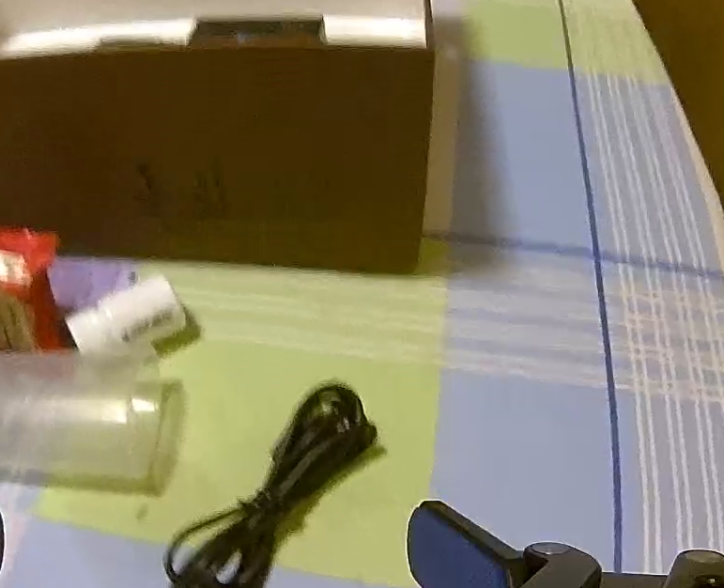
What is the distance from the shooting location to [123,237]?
31.8 centimetres

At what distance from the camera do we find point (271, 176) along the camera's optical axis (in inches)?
11.20

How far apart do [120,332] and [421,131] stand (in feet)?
0.475

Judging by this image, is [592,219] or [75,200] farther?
[592,219]

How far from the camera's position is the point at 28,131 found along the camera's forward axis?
268 millimetres

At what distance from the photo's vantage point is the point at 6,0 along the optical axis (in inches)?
18.16

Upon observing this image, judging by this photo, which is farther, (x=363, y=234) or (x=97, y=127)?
(x=363, y=234)

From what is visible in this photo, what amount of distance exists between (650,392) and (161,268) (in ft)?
0.762

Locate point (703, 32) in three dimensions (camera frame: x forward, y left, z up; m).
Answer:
(0.683, -0.395, 0.289)

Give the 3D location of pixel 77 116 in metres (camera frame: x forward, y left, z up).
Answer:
(0.262, 0.112, 0.074)

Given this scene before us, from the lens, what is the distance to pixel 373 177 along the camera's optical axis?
282mm

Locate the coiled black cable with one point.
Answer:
[273, 502]

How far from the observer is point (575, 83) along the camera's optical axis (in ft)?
1.435

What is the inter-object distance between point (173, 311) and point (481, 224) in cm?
15.8

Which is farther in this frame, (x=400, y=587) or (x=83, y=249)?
(x=83, y=249)

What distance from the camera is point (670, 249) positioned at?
342mm

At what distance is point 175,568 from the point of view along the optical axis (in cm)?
22.7

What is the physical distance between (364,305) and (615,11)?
0.371 meters
